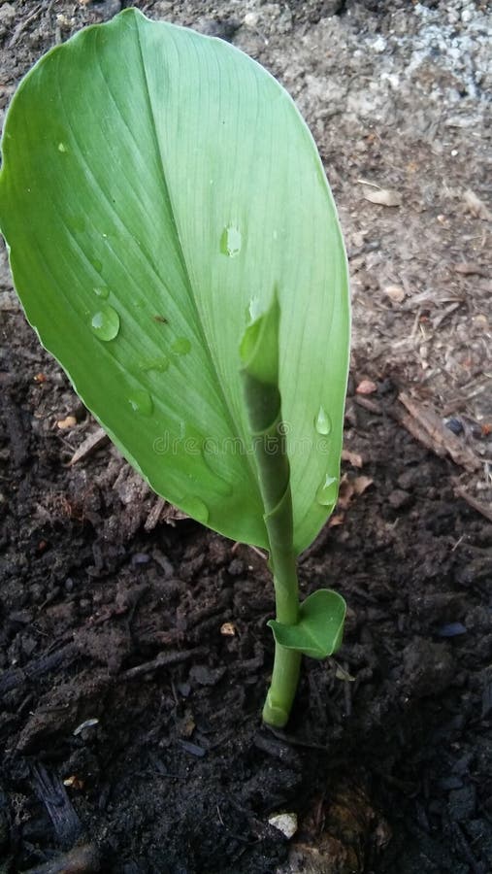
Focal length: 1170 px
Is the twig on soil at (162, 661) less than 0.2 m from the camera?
No
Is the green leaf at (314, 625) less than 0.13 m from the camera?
No
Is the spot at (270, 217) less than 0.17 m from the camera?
No
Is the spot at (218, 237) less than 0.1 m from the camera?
No
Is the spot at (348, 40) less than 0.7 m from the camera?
Yes
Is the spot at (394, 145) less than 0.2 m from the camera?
No
